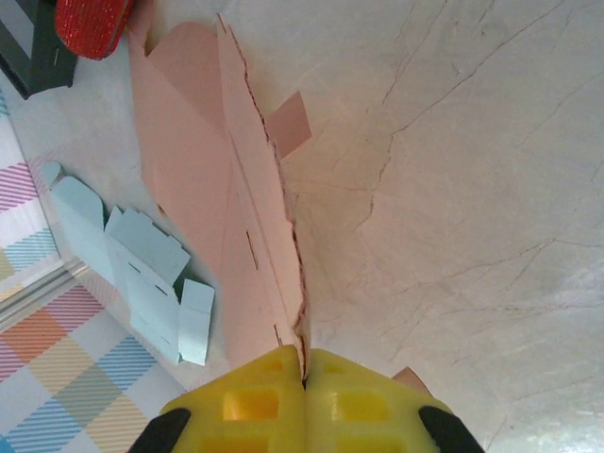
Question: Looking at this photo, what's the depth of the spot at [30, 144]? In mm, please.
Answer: 509

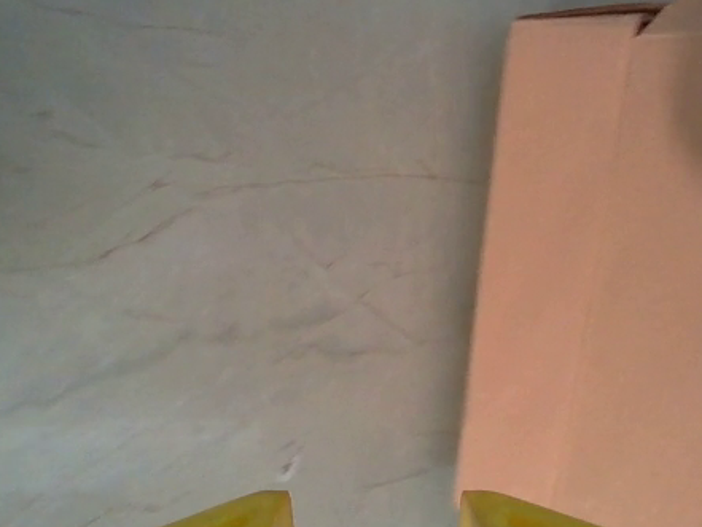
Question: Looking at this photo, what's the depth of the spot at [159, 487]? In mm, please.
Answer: 156

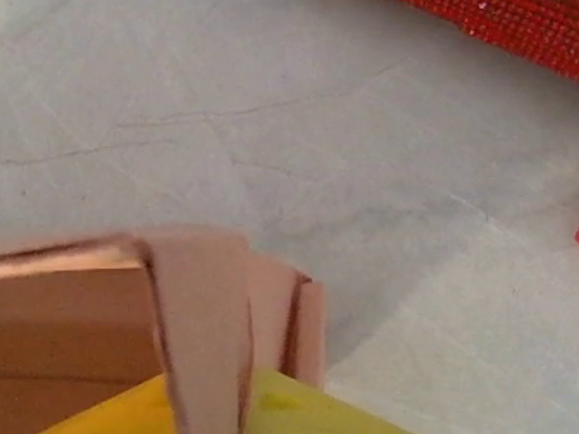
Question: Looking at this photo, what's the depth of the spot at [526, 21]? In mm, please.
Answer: 175

